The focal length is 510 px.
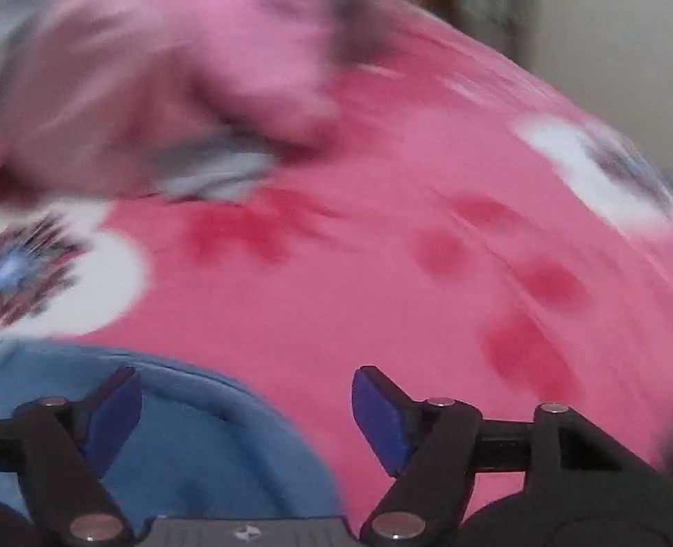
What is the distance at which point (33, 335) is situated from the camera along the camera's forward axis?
27.2 cm

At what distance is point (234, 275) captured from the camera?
316 millimetres

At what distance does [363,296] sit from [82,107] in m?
0.26

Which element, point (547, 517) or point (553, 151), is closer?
point (547, 517)

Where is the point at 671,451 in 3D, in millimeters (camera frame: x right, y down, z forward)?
(170, 87, 210)

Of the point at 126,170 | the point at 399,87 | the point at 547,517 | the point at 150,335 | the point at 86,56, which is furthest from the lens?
the point at 399,87

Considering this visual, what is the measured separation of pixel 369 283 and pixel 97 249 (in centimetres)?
18.7

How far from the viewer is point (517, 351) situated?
0.27m

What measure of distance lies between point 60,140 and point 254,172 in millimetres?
162

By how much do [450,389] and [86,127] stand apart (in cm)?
32.5

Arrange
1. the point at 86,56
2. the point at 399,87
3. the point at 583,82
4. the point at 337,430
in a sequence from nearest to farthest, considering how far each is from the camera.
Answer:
the point at 337,430 < the point at 86,56 < the point at 399,87 < the point at 583,82

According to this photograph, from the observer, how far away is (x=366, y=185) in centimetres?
39.1

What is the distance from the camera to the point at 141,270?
319mm

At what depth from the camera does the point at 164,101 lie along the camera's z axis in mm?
369

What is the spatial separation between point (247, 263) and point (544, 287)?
0.612 ft

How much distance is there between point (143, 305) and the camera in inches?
11.62

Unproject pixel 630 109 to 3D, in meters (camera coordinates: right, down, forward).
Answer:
(0.844, -0.440, 1.249)

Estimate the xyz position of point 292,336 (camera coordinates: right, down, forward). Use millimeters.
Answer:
(-23, 34, 279)

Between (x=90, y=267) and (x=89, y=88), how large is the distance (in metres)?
0.14

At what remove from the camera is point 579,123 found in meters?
0.48

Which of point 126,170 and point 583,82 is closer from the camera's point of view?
point 126,170

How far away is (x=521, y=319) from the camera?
11.34 inches
